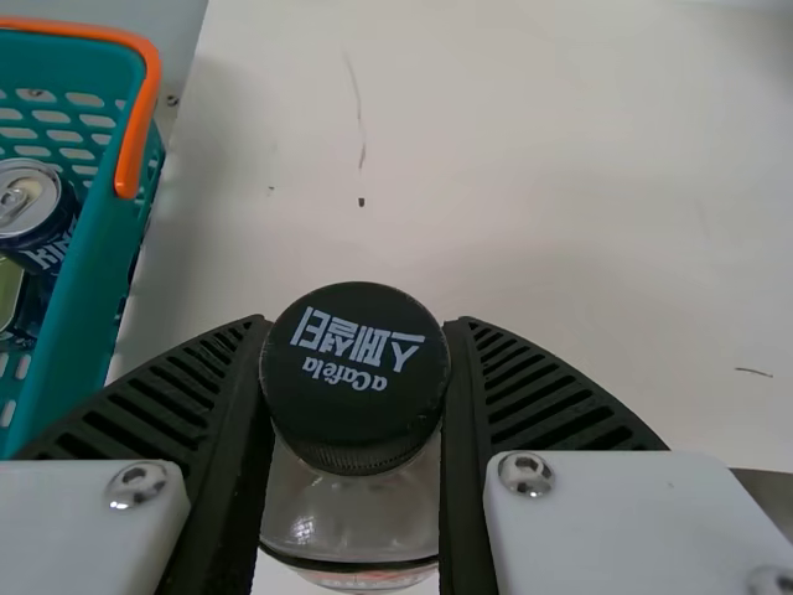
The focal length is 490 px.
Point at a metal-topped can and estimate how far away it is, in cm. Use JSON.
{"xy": [40, 207], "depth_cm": 27.7}
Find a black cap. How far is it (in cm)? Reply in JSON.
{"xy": [353, 366], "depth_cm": 9.9}
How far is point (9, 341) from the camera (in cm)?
37.1
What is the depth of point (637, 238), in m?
0.312
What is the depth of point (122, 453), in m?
0.078
